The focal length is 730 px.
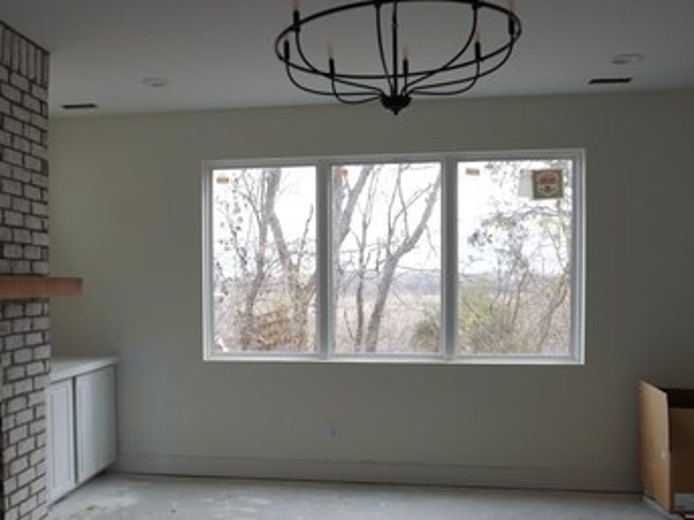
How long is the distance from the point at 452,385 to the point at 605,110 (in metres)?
1.92

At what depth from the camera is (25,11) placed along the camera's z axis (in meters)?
3.03

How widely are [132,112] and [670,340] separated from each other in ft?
12.1

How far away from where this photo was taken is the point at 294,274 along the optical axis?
4864 mm

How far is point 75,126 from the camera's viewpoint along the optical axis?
4876 mm

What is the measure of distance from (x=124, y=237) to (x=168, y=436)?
54.7 inches

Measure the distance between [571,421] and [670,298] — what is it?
3.13 ft

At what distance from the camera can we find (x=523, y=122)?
4730mm

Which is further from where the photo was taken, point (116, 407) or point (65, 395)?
point (116, 407)

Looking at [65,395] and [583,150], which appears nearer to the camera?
[65,395]

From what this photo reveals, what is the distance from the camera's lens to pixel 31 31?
10.7ft

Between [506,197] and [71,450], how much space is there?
123 inches

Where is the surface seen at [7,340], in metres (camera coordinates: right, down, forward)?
(-1.52, 0.36, 3.07)

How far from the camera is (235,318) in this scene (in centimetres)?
489

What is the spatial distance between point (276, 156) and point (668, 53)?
2.26 meters

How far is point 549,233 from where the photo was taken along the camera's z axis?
190 inches

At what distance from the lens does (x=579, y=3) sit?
10.5 ft

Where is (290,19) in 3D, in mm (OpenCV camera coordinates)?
(-260, -1054, 3268)

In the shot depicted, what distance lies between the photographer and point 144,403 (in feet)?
15.7

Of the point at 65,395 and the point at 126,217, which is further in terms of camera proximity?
the point at 126,217

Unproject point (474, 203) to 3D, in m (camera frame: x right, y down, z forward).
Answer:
(0.80, -0.35, 4.82)
